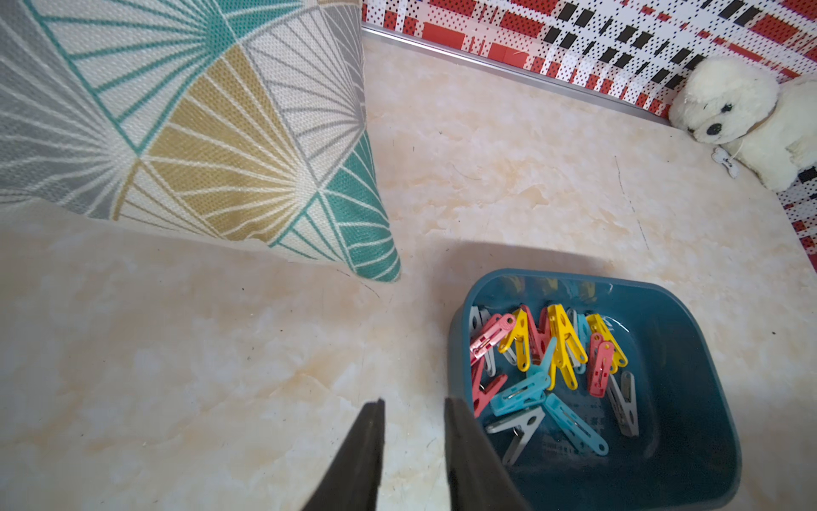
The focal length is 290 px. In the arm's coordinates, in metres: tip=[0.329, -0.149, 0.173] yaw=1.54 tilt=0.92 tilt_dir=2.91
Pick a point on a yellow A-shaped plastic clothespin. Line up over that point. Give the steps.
Yellow A-shaped plastic clothespin: pixel (517, 336)
Where the gripper would land: (361, 400)
Error right in the image ≈ 0.141 m
Error up in the image ≈ 0.051 m
Image right, in the arm's axes = (cos(yaw), sin(yaw)) = (cos(1.54), sin(1.54)) = (0.031, 1.000)
Image up, in the arm's axes = (-sin(yaw), cos(yaw)) = (-1.000, 0.031)
Move = error right · image right + error up · image up = 0.141 · (0.031, 1.000) + 0.051 · (-1.000, 0.031) = (-0.047, 0.143) m
Goal = tip + move = (0.329, -0.149) + (-0.047, 0.143) = (0.282, -0.006) m
Distance to move = √((-0.047)² + 0.143²) = 0.151 m
Lined up before moving (within 0.02 m)? 0.151 ≥ 0.02, so no
